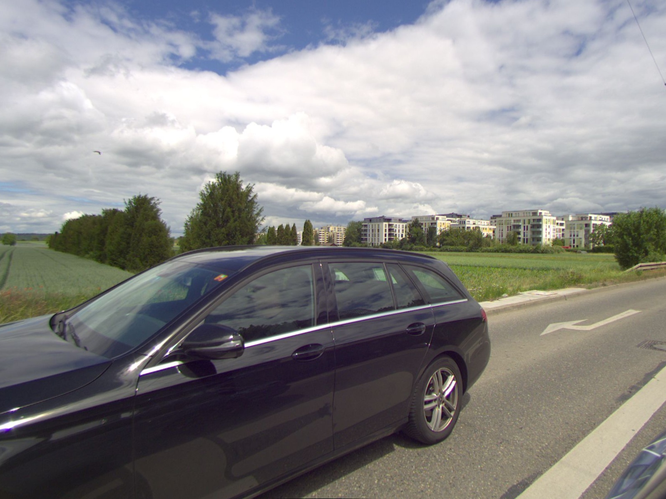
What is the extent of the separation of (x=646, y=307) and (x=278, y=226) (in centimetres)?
2446

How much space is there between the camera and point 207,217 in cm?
1716

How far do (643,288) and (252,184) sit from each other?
14989mm

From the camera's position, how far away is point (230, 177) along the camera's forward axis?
18.1m

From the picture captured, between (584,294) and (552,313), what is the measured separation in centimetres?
434

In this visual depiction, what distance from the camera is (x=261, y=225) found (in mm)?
18431

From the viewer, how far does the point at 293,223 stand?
2999cm

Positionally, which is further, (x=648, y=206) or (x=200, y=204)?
(x=648, y=206)

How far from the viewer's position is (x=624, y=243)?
23.1 m

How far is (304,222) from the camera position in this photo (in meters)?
28.3

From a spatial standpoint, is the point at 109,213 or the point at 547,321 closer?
the point at 547,321

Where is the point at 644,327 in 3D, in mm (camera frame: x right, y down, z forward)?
(5659, 1363, 7696)

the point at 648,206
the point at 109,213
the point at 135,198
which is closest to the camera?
the point at 648,206

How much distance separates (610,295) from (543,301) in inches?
131

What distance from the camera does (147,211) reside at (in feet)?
96.4

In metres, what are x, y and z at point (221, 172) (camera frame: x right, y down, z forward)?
(-4.79, -3.13, 17.31)

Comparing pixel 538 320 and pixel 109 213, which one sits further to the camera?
pixel 109 213

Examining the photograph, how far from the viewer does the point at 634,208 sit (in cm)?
2372

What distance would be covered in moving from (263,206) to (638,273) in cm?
1648

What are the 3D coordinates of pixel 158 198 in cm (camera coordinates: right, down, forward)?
(-1379, -389, 3205)

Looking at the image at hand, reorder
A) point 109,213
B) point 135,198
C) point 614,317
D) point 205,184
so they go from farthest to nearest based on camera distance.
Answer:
point 109,213 → point 135,198 → point 205,184 → point 614,317

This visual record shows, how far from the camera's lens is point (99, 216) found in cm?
3980

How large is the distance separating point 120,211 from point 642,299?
37191 mm
